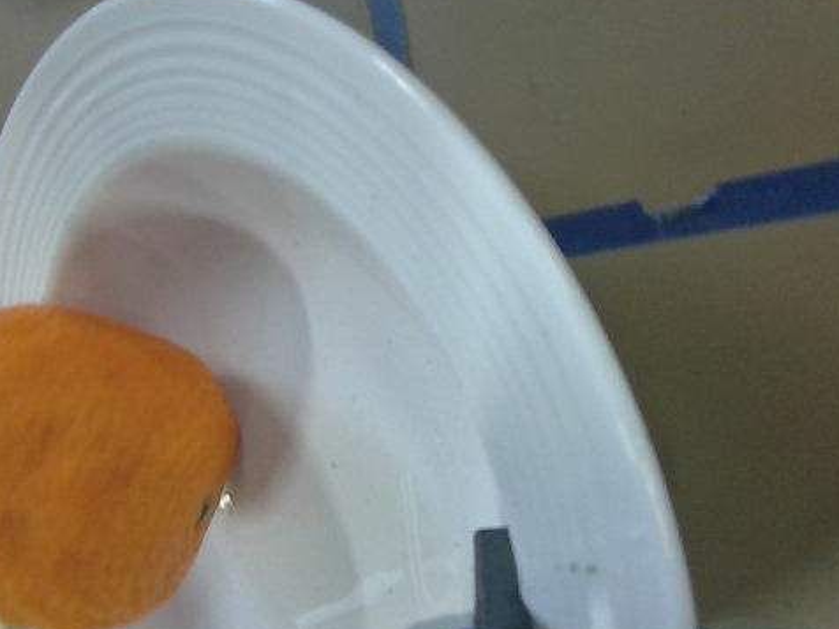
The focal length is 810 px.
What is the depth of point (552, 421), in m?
0.107
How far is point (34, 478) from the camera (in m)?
0.168
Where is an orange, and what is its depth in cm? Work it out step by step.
Position in the image: (71, 441)
Edge pixels: (1, 618), (101, 318)
Size in pixels = √((101 - 1)² + (618 - 318)²) = 316 px
Physical size ≈ 6.5 cm
Distance = focal length × physical size / size in pixels = 810 × 6.5 / 316 = 16.7 cm
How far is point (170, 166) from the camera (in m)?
0.150
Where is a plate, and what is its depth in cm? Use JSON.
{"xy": [224, 177], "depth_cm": 14.4}
